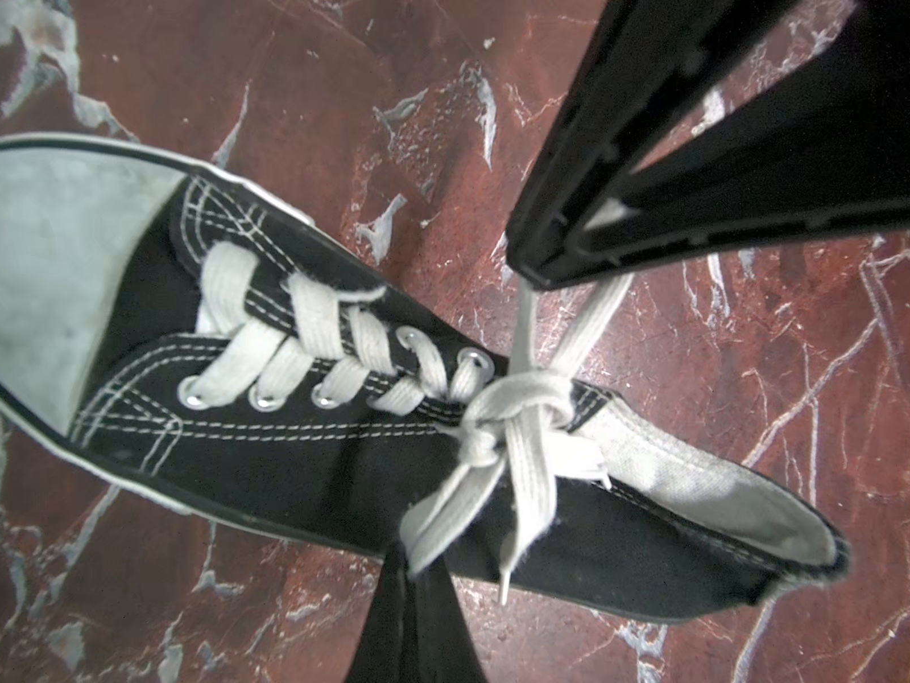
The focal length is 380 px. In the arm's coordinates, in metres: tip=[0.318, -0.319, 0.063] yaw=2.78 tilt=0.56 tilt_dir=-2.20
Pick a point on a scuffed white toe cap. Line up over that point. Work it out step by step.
Scuffed white toe cap: pixel (35, 221)
Spot straight below the gripper: (400, 525)
Error right in the image ≈ -0.088 m
Error up in the image ≈ 0.076 m
Image right, in the arm's axes = (cos(yaw), sin(yaw)) = (cos(2.78), sin(2.78)) = (-0.935, 0.354)
Image up, in the arm's axes = (-sin(yaw), cos(yaw)) = (-0.354, -0.935)
Move = error right × image right + error up × image up = -0.088 × (-0.935, 0.354) + 0.076 × (-0.354, -0.935) = (0.055, -0.102) m
Target = tip + move = (0.318, -0.319) + (0.055, -0.102) = (0.373, -0.421) m
Distance to move = √(0.055² + (-0.102)²) = 0.116 m
Lined up before the move (within 0.02 m)? 0.116 ≥ 0.02, so no
